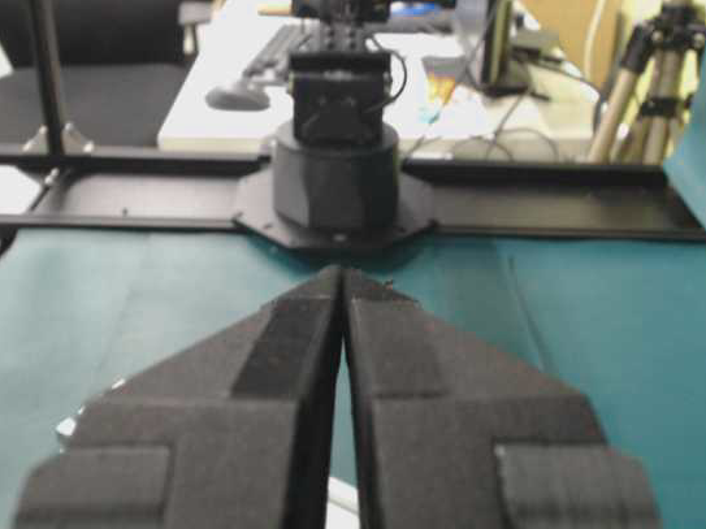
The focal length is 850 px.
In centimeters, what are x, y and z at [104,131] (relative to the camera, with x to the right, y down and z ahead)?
(-47.4, -25.4, 157.5)

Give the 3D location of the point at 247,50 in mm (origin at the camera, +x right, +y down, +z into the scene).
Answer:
(-186, -382, 1463)

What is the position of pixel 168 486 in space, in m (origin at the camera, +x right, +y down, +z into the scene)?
(-0.015, 0.019, 0.069)

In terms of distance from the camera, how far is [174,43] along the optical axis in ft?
6.293

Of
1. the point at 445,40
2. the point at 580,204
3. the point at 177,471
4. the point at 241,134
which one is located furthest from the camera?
the point at 445,40

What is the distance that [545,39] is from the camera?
1387 mm

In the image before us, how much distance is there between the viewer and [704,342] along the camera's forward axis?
2.142ft

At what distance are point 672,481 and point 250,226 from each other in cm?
40.5

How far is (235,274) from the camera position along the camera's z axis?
70.9cm

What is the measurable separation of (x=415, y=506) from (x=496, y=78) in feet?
4.129

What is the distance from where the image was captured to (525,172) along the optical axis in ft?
2.872

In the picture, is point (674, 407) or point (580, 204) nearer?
point (674, 407)

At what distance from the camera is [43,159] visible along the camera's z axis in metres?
0.870

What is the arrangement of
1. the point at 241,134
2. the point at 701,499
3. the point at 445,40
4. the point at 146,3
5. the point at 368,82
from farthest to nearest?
the point at 146,3 → the point at 445,40 → the point at 241,134 → the point at 368,82 → the point at 701,499

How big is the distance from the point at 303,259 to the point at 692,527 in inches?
14.78

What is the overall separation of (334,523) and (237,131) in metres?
0.774

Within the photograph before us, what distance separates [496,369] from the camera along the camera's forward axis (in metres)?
0.093

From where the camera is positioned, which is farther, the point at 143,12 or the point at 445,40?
the point at 143,12

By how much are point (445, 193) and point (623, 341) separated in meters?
0.270

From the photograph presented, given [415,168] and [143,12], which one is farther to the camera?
[143,12]

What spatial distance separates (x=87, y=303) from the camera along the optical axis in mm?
664

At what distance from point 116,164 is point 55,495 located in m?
0.845

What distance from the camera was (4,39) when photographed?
1844 millimetres
